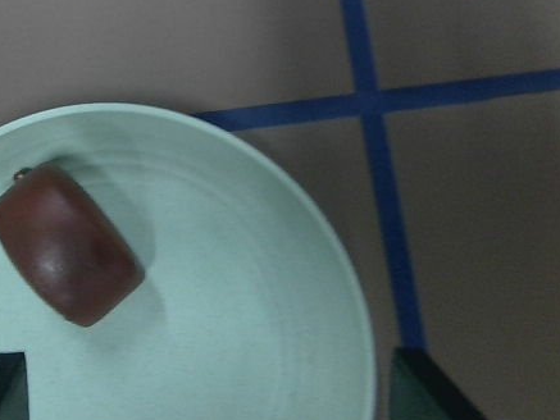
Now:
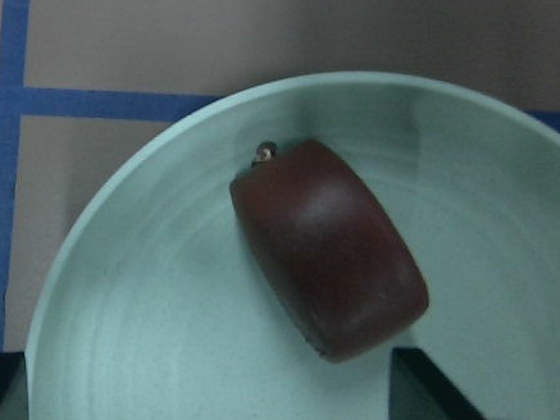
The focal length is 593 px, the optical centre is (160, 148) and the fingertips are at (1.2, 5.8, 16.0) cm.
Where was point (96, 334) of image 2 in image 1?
out of view
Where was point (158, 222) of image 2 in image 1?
out of view
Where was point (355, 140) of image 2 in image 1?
[92, 154]
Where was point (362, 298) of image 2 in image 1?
[81, 279]
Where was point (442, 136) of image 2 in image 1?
[150, 141]
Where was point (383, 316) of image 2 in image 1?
[102, 288]
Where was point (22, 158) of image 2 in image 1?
out of view
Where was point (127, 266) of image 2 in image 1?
out of view
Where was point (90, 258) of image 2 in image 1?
out of view
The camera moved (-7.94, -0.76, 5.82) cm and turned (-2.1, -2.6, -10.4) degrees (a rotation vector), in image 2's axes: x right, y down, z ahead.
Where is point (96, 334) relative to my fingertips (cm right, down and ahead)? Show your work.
In image 1: out of view, so can't triangulate
Estimated depth ≈ 19.0 cm
Right of the camera = (x − centre x) × depth ÷ focal length = (96 − 160) × 19.0 ÷ 593 = -2.1 cm
Down from the camera = (y − centre y) × depth ÷ focal length = (334 − 148) × 19.0 ÷ 593 = 6.0 cm
From the fingertips = (right, down, depth) − fingertips = (-2.1, 6.0, 19.0) − (1.2, 5.8, 16.0) = (-3.3, 0.2, 3.0) cm
Between the fingers? no
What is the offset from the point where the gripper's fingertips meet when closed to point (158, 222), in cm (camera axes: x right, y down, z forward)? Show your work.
In image 1: out of view, so can't triangulate
Estimated depth ≈ 19.3 cm
Right of the camera = (x − centre x) × depth ÷ focal length = (158 − 160) × 19.3 ÷ 593 = -0.1 cm
Down from the camera = (y − centre y) × depth ÷ focal length = (222 − 148) × 19.3 ÷ 593 = 2.4 cm
From the fingertips = (right, down, depth) − fingertips = (-0.1, 2.4, 19.3) − (1.2, 5.8, 16.0) = (-1.3, -3.4, 3.3) cm
Between the fingers? no
